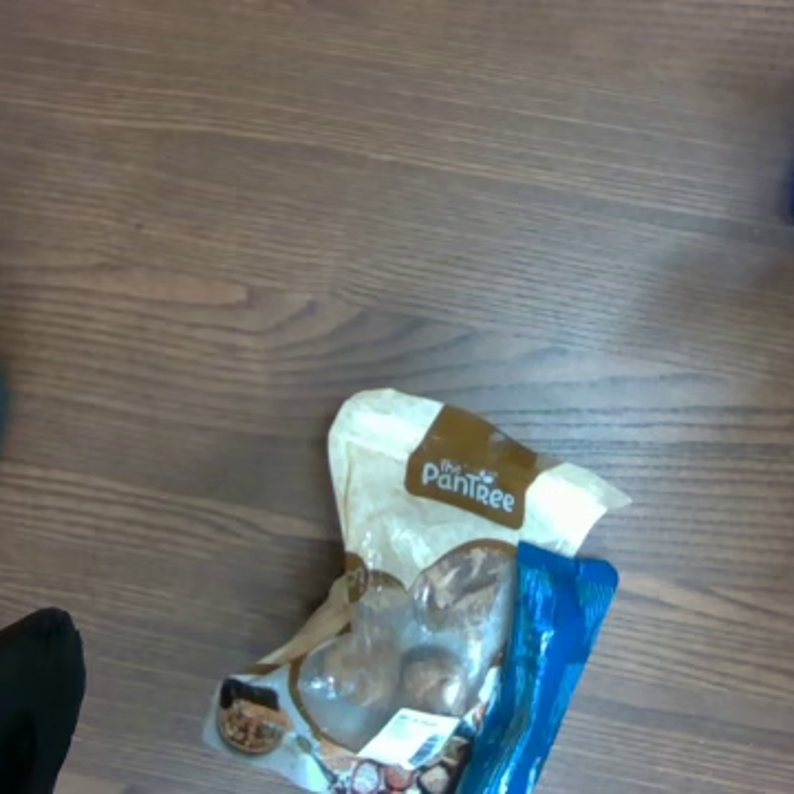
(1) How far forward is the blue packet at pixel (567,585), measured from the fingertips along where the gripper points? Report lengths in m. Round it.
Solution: 0.23 meters from the fingertips.
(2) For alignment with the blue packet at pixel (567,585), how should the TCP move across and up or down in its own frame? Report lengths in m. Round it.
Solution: Move the gripper 0.06 meters right and 0.18 meters down.
